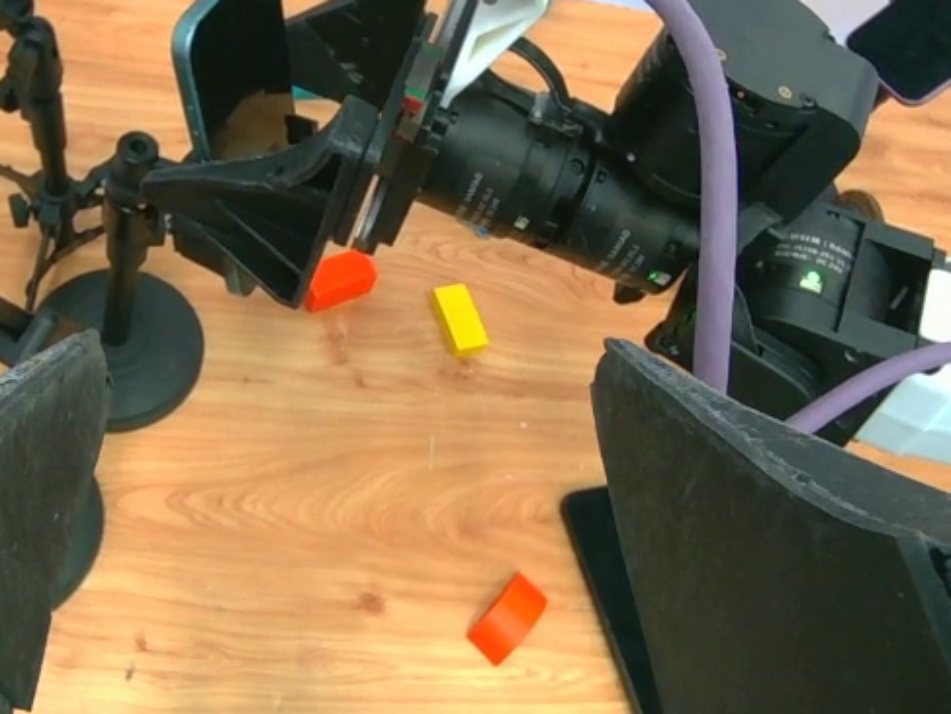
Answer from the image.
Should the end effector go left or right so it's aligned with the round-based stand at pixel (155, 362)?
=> left
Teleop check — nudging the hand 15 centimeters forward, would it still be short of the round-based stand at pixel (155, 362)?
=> yes
